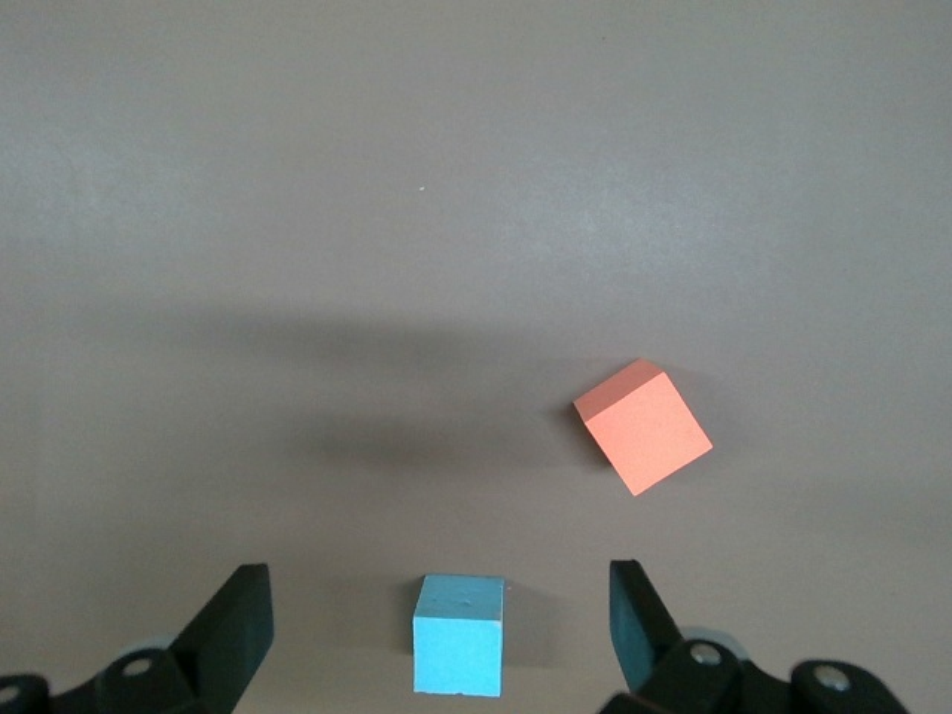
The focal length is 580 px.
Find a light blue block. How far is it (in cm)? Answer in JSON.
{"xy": [457, 618], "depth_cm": 39.7}
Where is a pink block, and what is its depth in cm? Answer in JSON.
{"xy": [635, 415], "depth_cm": 36.1}
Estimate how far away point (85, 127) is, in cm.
41.2
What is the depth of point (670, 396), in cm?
35.9
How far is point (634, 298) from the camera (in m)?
0.410
